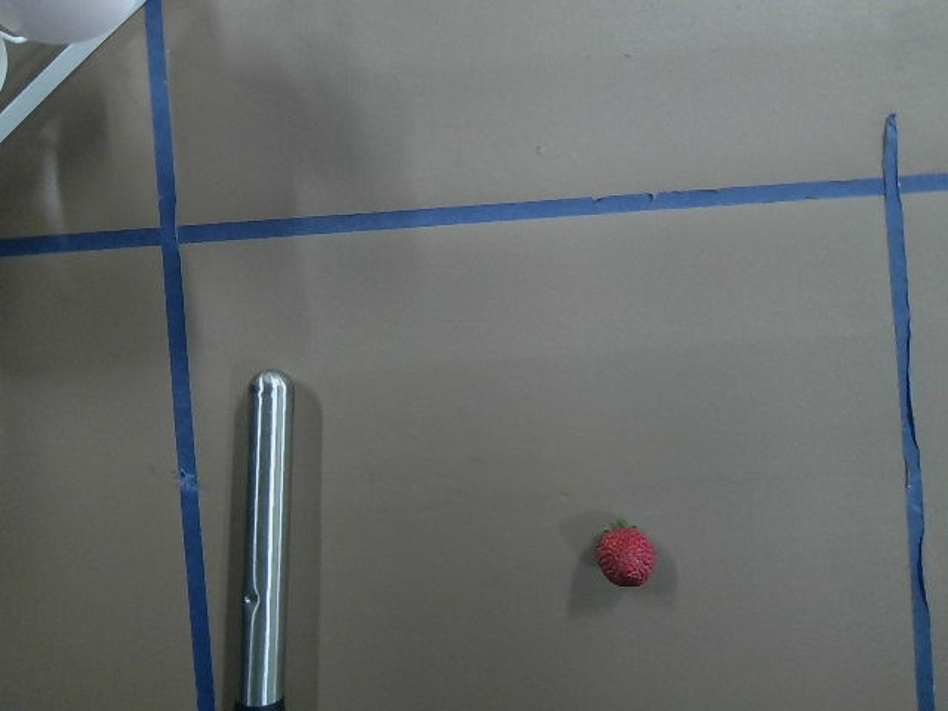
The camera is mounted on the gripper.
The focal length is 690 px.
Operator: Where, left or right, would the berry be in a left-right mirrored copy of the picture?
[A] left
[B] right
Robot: A
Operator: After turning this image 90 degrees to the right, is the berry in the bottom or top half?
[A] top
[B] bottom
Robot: B
